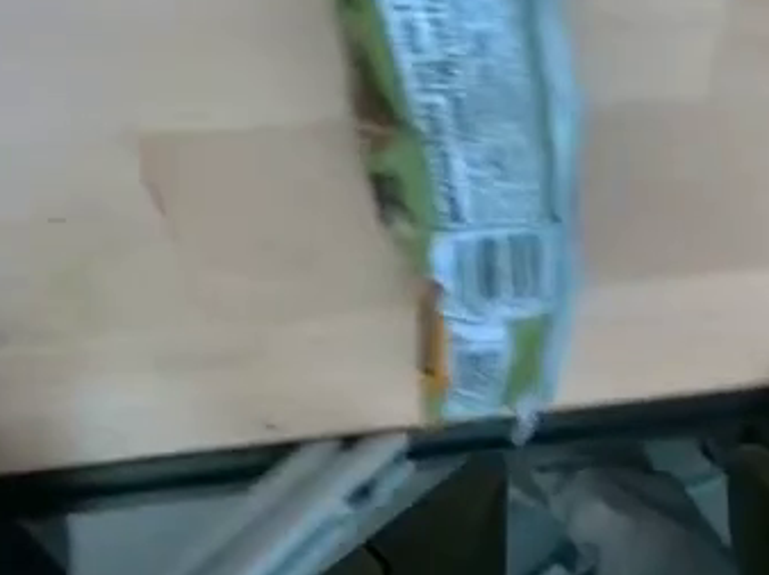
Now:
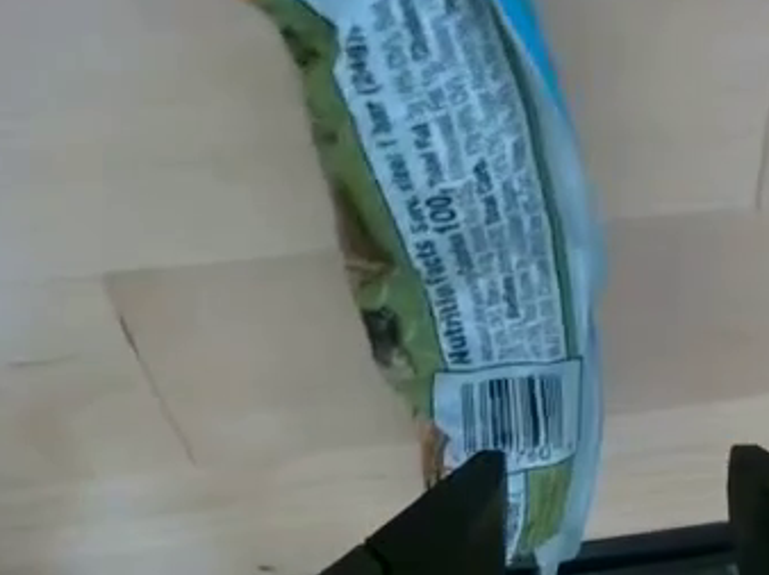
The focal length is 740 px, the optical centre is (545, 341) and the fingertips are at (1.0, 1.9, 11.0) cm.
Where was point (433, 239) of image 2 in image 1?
[436, 101]
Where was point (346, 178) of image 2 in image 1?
[363, 40]
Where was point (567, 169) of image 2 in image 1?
[556, 41]
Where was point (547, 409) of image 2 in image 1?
[530, 266]
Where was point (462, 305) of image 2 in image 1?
[458, 168]
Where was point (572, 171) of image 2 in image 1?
[559, 44]
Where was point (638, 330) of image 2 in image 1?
[611, 206]
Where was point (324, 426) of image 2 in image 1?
[326, 288]
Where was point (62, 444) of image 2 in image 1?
[90, 302]
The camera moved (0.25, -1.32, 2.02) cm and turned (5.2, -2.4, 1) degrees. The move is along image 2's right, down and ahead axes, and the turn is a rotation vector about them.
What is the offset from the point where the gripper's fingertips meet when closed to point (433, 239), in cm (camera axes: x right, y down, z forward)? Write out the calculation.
Same point in image 1: (436, 101)
Lens distortion: small
With the camera's turn undone = (436, 101) rotated by (-5.2, 2.4, -1) degrees = (466, 176)
Parallax in y = 176 − 239 = -63 px
Pixels from centre = 176 − 341 = -165 px
Depth = (focal length × move down − pixels from centre × move ahead) / parallax = (740 × (-1.32) − (-165) × 2.02) / (-63) = (-976.8 − (-333.3)) / (-63) = -643.5 / (-63) = 10.2 cm
Right of the camera = (x − centre x) × depth / focal length = (433 − 545) × 10.2 / 740 = -1.5 cm
Down from the camera = (y − centre y) × depth / focal length = (239 − 341) × 10.2 / 740 = -1.4 cm
From the fingertips = (right, down, depth) − fingertips = (-1.5, -1.4, 10.2) − (1.0, 1.9, 11.0) = (-2.5, -3.3, -0.8) cm
Between the fingers? no
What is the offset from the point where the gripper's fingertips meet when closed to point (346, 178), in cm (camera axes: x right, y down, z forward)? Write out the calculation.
Same point in image 1: (363, 40)
Lens distortion: small
With the camera's turn undone = (363, 40) rotated by (-5.2, 2.4, -1) degrees = (396, 121)
Parallax in y = 121 − 178 = -57 px
Pixels from centre = 121 − 341 = -220 px
Depth = (focal length × move down − pixels from centre × move ahead) / parallax = (740 × (-1.32) − (-220) × 2.02) / (-57) = (-976.8 − (-444.4)) / (-57) = -532.4 / (-57) = 9.3 cm
Right of the camera = (x − centre x) × depth / focal length = (346 − 545) × 9.3 / 740 = -2.5 cm
Down from the camera = (y − centre y) × depth / focal length = (178 − 341) × 9.3 / 740 = -2.0 cm
From the fingertips = (right, down, depth) − fingertips = (-2.5, -2.0, 9.3) − (1.0, 1.9, 11.0) = (-3.5, -3.9, -1.7) cm
Between the fingers? no
